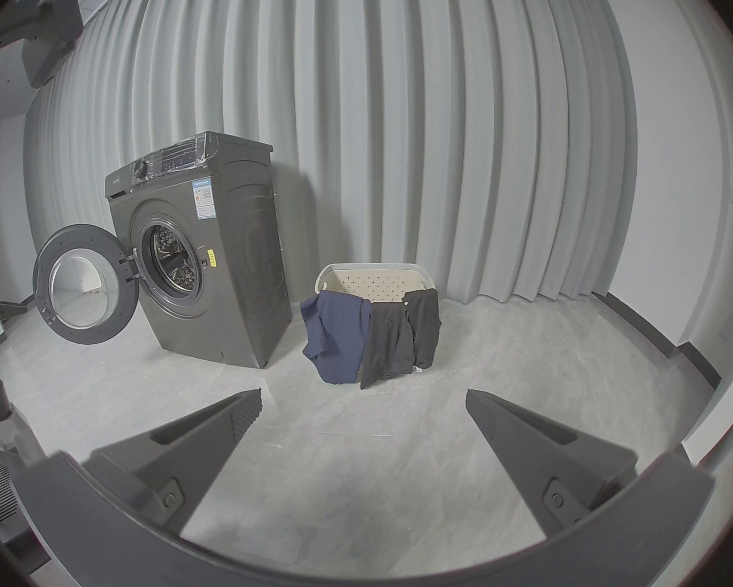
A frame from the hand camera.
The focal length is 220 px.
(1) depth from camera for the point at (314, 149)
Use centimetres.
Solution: 87.0 centimetres
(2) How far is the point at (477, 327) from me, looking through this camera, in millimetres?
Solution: 1083 millimetres
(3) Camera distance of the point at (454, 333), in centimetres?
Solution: 105.2 centimetres
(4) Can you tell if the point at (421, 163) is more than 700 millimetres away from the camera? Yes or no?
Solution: yes
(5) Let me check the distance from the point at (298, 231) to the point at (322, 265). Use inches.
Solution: 8.9 inches
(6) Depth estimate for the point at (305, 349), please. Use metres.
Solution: 0.720 metres
